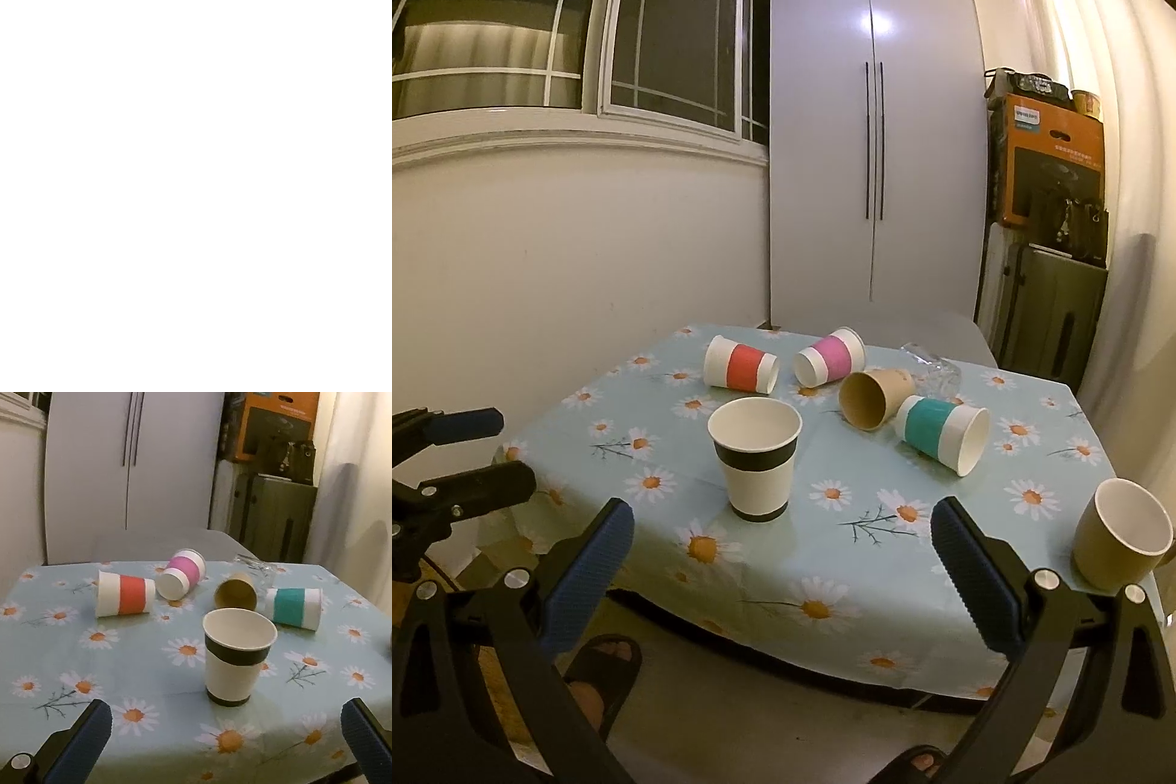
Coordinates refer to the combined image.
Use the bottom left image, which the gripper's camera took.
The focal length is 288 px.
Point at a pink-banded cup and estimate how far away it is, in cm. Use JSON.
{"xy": [181, 579], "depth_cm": 47.7}
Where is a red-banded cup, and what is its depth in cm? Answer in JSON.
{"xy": [125, 600], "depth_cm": 40.8}
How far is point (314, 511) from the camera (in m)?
1.26
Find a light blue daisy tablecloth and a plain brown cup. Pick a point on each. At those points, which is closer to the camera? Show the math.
Light blue daisy tablecloth: pixel (50, 665), depth ≈ 31.4 cm
Plain brown cup: pixel (236, 591), depth ≈ 46.4 cm
Compare the depths: 31.4 < 46.4
Closer: light blue daisy tablecloth
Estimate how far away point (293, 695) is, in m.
0.34
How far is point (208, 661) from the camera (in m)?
0.29
